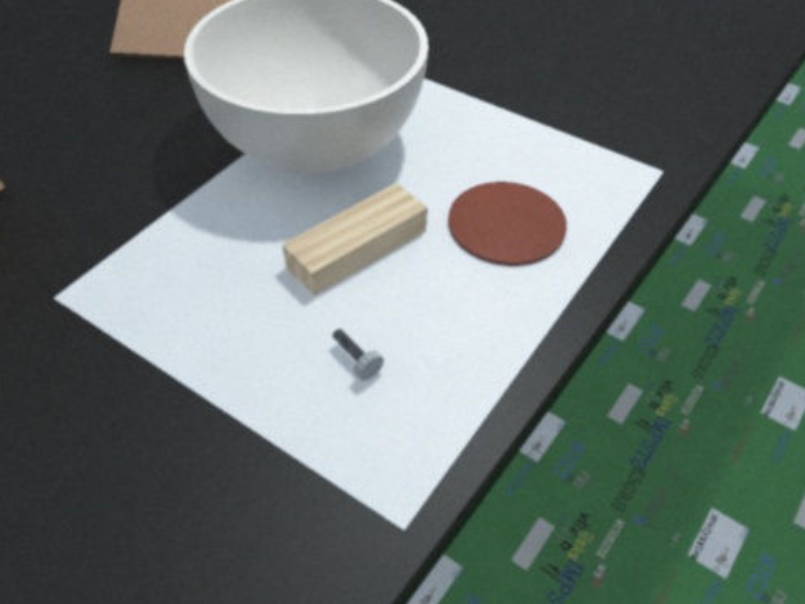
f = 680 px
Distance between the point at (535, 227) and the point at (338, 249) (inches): 5.7
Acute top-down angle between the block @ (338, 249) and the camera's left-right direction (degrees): 40
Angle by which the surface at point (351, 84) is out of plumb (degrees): 45
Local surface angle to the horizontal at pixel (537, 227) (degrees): 0
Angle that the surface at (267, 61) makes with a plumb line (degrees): 31
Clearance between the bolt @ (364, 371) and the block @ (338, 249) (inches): 1.6
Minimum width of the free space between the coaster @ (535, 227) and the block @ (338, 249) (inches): 0.6
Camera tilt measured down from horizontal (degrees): 49
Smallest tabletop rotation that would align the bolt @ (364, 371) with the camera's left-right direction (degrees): 50
